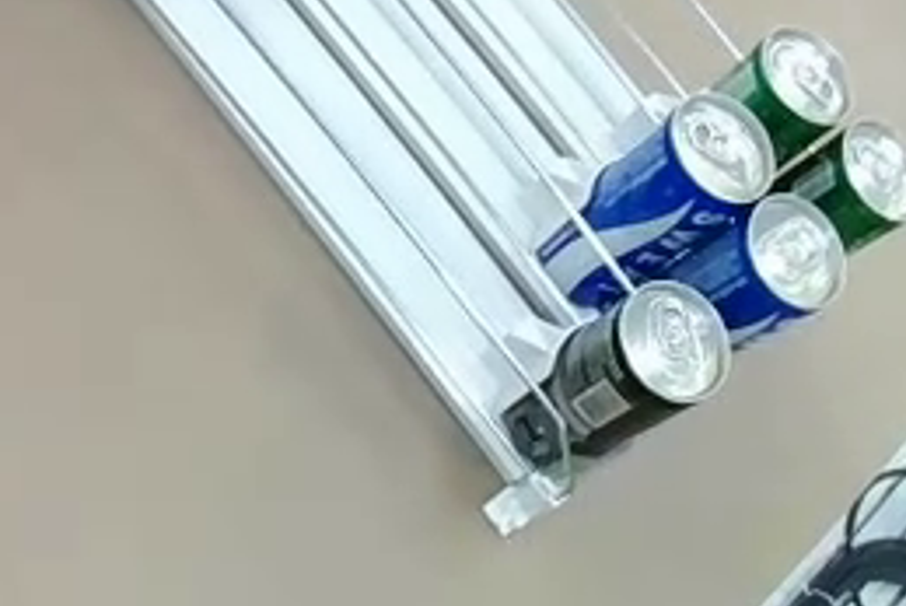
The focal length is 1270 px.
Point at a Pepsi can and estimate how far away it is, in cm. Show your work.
Position in the image: (774, 267)
Edges: (734, 224), (801, 319)
Span in the image = √((801 − 734)² + (319 − 224)²) = 116 px
Actual span ≈ 4.7 cm
Depth = focal length × actual span / span in the image = 1270 × 4.7 / 116 = 51.5 cm
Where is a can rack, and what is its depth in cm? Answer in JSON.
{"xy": [393, 57], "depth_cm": 62.6}
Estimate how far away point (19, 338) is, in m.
0.545
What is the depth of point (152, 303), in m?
0.566
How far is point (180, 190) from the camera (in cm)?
58.2
